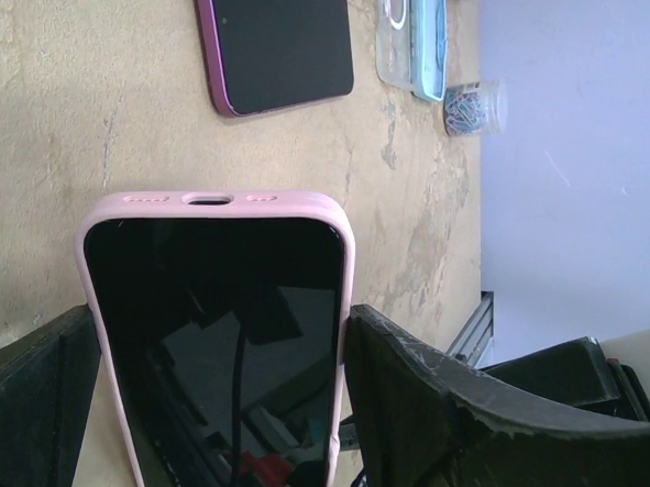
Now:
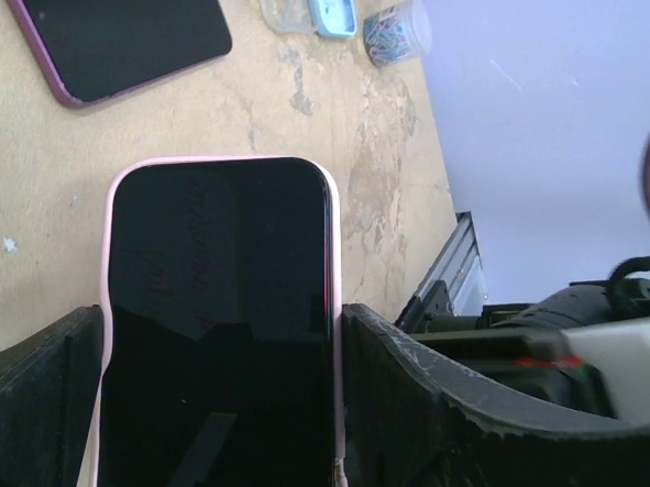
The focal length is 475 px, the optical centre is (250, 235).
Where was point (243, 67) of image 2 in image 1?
[353, 110]
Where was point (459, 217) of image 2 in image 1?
[483, 295]
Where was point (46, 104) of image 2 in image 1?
[202, 106]
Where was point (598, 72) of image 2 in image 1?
out of view
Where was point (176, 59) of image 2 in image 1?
[311, 90]
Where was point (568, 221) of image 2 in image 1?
[590, 322]
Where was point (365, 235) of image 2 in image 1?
[413, 296]
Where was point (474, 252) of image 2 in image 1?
[489, 332]
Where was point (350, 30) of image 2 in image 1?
[437, 95]
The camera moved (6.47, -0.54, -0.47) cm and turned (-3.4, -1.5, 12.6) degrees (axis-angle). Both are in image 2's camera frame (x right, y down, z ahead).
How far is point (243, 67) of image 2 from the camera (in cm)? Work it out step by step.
Match in image 1: (353, 110)
Lens distortion: small
Corrected for the turn = (353, 110) rotated by (3.4, 1.5, -12.6) degrees = (334, 57)
Shift in x = 334 - 243 = 91 px
Pixels from centre = 334 - 250 = 84 px
Depth = (focal length * move right - pixels from centre * move ahead) / shift = (475 * 6.47 - 84 * (-0.47)) / 91 = (3073.25 - (-39.48)) / 91 = 3112.73 / 91 = 34.2 cm
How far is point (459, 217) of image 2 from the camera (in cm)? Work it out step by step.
Match in image 1: (483, 295)
Lens distortion: small
Corrected for the turn = (483, 295) rotated by (3.4, 1.5, -12.6) degrees = (502, 213)
Shift in x = 502 - 459 = 43 px
Pixels from centre = 502 - 250 = 252 px
Depth = (focal length * move right - pixels from centre * move ahead) / shift = (475 * 6.47 - 252 * (-0.47)) / 43 = (3073.25 - (-118.44)) / 43 = 3191.69 / 43 = 74.2 cm
